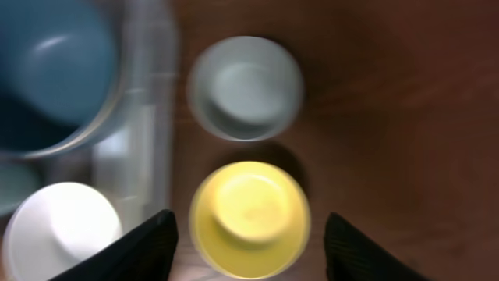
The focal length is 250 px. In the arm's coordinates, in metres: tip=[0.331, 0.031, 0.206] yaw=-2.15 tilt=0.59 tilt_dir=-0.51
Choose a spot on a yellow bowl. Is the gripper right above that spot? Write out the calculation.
Yellow bowl: at (250, 218)
Spot straight below the gripper: (255, 196)
Gap right in the image ~ -0.006 m
Gap up in the image ~ -0.025 m
Image right, in the arm's axes = (cos(yaw), sin(yaw)) = (cos(-2.15), sin(-2.15)) = (-0.547, -0.837)
Image up, in the arm's axes = (-sin(yaw), cos(yaw)) = (0.837, -0.547)
Move = gap right * image right + gap up * image up = -0.006 * (-0.547, -0.837) + (-0.025) * (0.837, -0.547) = (-0.018, 0.019) m
Goal = tip + move = (0.331, 0.031) + (-0.018, 0.019) = (0.313, 0.050) m
Distance to move = sqrt((-0.018)**2 + 0.019**2) = 0.026 m
Lined up (within 0.02 m)? 0.026 >= 0.02, so no
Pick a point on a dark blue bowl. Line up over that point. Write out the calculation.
Dark blue bowl: at (58, 47)
Spot straight below the gripper: (255, 196)
Gap right in the image ~ -0.235 m
Gap up in the image ~ 0.175 m
Image right, in the arm's axes = (cos(yaw), sin(yaw)) = (cos(-2.15), sin(-2.15)) = (-0.547, -0.837)
Image up, in the arm's axes = (-sin(yaw), cos(yaw)) = (0.837, -0.547)
Move = gap right * image right + gap up * image up = -0.235 * (-0.547, -0.837) + 0.175 * (0.837, -0.547) = (0.275, 0.101) m
Goal = tip + move = (0.331, 0.031) + (0.275, 0.101) = (0.606, 0.132) m
Distance to move = sqrt(0.275**2 + 0.101**2) = 0.293 m
Already lined up (within 0.02 m)? 0.293 >= 0.02, so no
